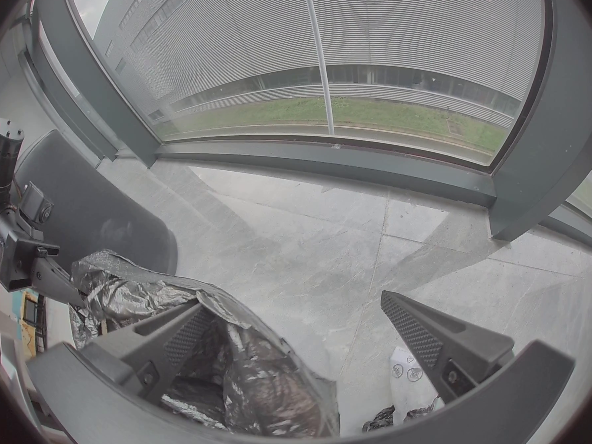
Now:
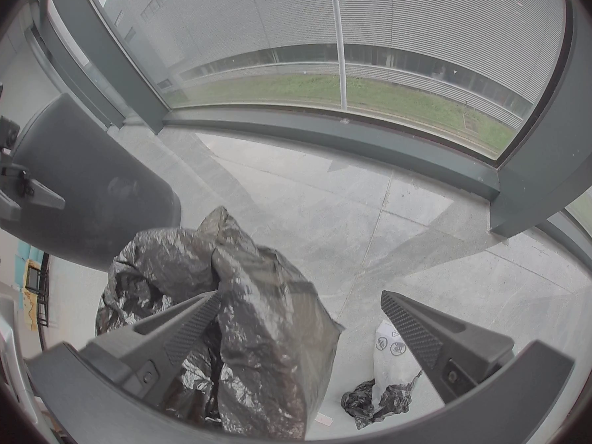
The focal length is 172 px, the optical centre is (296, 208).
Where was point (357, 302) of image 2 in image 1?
[367, 332]
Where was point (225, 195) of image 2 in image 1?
[222, 230]
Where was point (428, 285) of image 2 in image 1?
[438, 304]
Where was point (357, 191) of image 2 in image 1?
[356, 217]
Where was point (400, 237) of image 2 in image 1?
[404, 260]
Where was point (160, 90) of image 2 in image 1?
[150, 122]
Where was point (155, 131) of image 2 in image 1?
[147, 165]
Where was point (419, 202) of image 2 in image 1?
[419, 221]
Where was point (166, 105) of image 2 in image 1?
[157, 138]
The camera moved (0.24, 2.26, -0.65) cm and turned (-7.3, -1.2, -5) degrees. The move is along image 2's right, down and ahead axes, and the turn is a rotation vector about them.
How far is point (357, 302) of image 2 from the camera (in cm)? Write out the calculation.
In image 1: (367, 332)
Lens distortion: too large to triangulate
Depth by eye ≈ 27.5 cm
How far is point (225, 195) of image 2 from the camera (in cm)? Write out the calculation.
In image 1: (222, 230)
Lens distortion: small
Corrected for the turn = (222, 230) rotated by (7.3, 1.2, 5) degrees = (226, 202)
Shift in y = 202 - 195 = 7 px, too small to triangulate
Depth by eye ≈ 44.6 cm
